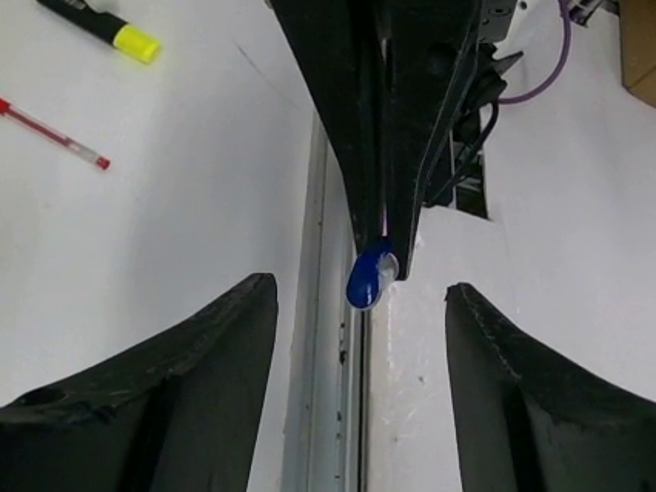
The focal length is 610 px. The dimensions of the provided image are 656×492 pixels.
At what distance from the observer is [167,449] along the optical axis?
79 mm

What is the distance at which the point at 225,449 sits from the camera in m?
0.108

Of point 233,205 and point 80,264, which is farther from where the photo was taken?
point 233,205

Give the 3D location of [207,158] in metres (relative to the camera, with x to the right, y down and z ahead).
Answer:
(-0.102, -0.075, 0.525)

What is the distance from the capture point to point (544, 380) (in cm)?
8.3

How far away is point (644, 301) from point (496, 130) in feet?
0.822

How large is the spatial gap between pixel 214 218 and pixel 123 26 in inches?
7.31

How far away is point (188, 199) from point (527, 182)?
14.25 inches

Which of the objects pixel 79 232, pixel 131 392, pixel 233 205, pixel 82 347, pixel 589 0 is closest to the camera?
pixel 131 392

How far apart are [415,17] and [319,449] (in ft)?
1.319

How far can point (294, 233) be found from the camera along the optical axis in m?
0.526

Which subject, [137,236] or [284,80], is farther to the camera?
[284,80]

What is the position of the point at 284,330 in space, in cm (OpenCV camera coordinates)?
(-3.4, 6.7, 48.9)

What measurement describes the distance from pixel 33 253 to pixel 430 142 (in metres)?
0.374

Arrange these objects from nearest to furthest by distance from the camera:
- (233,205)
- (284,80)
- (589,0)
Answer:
(233,205) < (284,80) < (589,0)

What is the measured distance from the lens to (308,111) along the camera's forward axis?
582mm

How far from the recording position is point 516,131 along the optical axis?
0.670 meters

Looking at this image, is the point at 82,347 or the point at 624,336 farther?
the point at 624,336

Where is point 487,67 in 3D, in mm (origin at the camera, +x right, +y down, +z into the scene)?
(133, -149, 489)

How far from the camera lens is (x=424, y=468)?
47.7 centimetres

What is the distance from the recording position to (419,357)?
0.513 metres

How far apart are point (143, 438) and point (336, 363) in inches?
17.01

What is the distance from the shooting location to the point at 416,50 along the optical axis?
0.444 ft
